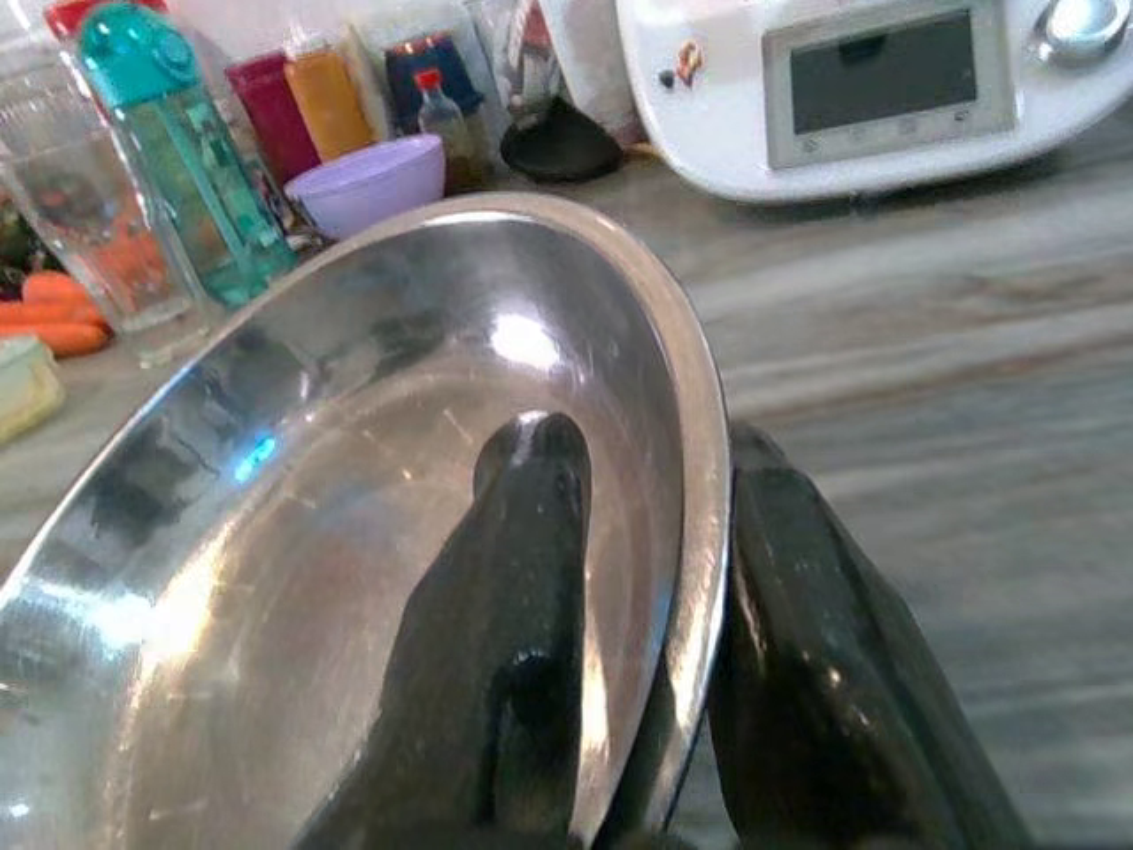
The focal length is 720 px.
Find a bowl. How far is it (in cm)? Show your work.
Location: (386, 177)
Edges: (308, 212), (444, 155)
Span in pixels = √((444 − 308)² + (212 − 155)²) = 147 px
Actual span ≈ 11.6 cm
Depth = focal length × actual span ÷ span in pixels = 720 × 11.6 ÷ 147 = 56.8 cm
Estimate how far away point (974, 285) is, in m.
0.281
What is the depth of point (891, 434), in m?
0.219
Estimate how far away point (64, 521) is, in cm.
16.5
